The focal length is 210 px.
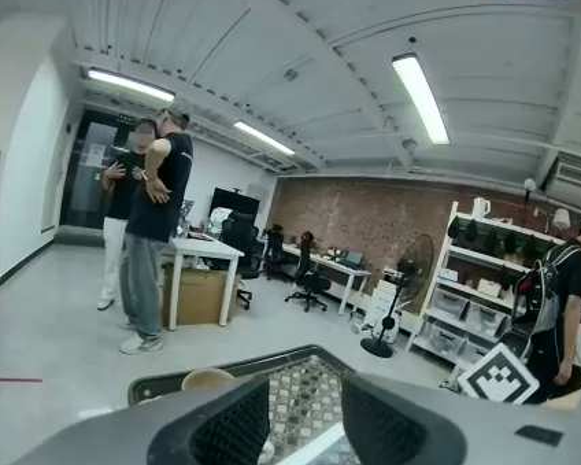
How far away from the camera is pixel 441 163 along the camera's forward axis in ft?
10.230

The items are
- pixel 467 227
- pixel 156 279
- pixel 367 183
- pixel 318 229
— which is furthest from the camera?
pixel 318 229

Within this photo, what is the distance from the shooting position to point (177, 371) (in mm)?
1125

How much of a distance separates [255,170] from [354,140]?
2.889 metres

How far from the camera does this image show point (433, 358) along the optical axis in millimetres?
2110

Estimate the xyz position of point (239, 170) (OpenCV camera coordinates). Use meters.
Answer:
(-1.333, -1.628, 5.402)

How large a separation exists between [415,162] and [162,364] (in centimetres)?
451.5

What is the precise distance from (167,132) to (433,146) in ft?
11.386

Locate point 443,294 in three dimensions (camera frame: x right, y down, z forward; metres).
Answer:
(1.965, 0.726, 2.189)

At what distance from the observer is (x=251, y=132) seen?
3.525 meters

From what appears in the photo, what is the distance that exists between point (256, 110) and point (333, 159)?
6.909ft

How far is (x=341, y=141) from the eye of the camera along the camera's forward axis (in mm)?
3858

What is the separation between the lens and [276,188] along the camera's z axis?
6.391 metres

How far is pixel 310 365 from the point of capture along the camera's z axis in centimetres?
58.8

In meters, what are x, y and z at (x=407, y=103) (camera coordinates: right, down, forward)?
(1.400, -1.655, 2.228)

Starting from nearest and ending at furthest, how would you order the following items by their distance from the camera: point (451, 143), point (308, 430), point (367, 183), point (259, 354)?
point (308, 430), point (259, 354), point (451, 143), point (367, 183)

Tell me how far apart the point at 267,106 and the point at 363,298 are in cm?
373.2

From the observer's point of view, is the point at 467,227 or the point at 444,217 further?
the point at 444,217

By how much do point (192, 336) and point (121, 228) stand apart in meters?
1.183

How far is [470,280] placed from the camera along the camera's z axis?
2.197 m

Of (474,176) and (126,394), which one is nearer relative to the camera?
(126,394)

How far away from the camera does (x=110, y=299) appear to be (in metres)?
1.626

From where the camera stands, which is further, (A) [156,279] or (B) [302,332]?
(B) [302,332]
